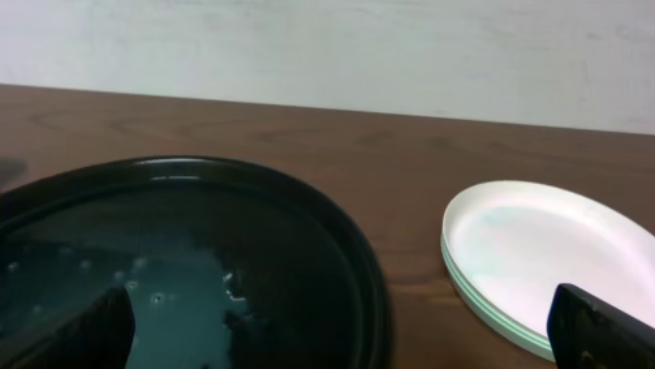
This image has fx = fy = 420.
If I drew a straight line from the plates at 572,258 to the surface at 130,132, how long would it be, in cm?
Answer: Roughly 50.6 centimetres.
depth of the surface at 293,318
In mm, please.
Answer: About 299 millimetres.
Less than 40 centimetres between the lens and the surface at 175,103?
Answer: no
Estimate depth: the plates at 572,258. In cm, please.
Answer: The plates at 572,258 sits about 35.7 centimetres away.
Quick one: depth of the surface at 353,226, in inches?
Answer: Estimated at 14.2 inches.
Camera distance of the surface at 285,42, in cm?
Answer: It's roughly 57.0 centimetres from the lens.
